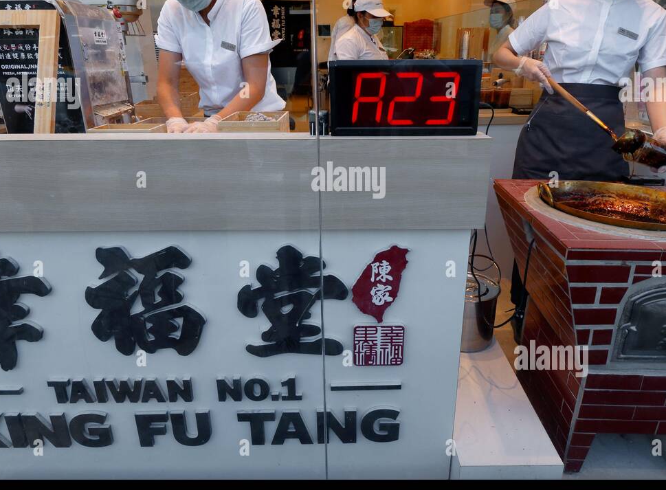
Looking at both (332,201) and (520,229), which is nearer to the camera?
(332,201)

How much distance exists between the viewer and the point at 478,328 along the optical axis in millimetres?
1969

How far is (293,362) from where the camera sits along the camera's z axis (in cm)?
142

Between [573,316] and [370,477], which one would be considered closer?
[573,316]

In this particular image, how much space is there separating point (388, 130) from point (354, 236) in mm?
314

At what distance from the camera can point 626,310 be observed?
1338 mm

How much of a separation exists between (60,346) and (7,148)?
61cm

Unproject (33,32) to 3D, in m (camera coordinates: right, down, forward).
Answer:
(-0.88, -0.63, 1.27)

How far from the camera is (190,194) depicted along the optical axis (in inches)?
47.3

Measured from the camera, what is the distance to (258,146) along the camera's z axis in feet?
3.81

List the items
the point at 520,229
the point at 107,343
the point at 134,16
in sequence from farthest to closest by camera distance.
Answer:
the point at 134,16 > the point at 520,229 > the point at 107,343

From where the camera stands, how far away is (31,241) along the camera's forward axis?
4.18ft

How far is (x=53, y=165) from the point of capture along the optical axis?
3.87ft

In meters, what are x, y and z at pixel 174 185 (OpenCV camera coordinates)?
(-0.43, -0.16, 1.20)

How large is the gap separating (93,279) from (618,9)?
2.25 meters

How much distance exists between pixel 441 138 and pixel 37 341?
4.40 feet

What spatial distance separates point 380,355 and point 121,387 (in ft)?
2.70

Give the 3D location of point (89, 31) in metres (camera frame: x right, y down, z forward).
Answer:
(-0.80, -0.71, 1.42)

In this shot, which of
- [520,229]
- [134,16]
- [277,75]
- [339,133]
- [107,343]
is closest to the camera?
[339,133]

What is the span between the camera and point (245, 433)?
1517 millimetres

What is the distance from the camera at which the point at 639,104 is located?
7.23 feet

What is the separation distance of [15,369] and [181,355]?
521 millimetres
